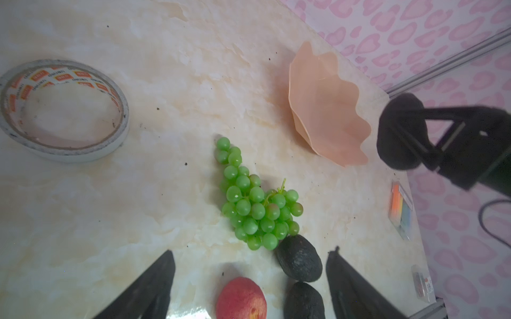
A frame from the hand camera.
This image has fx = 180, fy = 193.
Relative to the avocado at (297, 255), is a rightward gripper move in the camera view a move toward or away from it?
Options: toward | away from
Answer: toward
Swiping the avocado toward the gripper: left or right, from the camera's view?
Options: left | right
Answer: left
